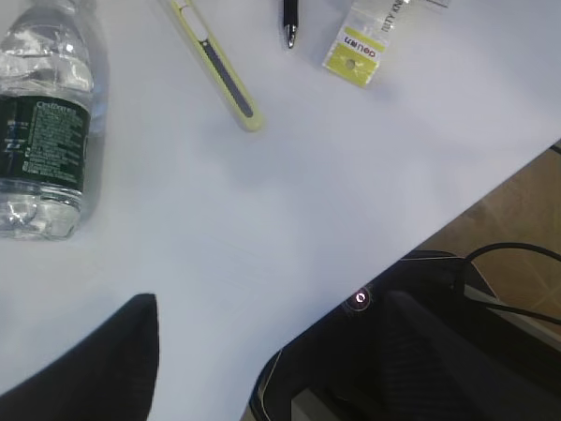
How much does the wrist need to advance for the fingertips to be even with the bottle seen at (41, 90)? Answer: 183 millimetres.
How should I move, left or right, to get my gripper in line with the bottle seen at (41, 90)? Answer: Left.
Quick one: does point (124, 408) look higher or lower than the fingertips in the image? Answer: Lower.
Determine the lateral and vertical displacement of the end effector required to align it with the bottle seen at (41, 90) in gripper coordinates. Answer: 136 millimetres left / 36 millimetres up.
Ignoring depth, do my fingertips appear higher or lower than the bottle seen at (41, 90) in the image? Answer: Lower.
